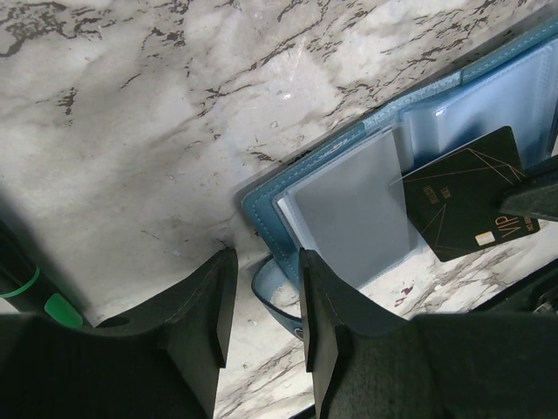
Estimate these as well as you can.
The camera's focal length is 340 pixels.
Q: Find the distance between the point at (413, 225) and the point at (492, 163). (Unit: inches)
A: Somewhere around 1.8 inches.
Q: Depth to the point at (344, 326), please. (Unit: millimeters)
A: I'd estimate 66 millimeters.
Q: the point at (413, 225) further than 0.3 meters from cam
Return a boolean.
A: False
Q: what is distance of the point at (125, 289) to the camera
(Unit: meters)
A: I'd estimate 0.140 meters.
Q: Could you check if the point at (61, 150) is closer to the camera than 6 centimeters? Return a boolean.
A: False
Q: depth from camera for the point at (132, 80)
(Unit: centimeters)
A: 9.8 centimeters or so.
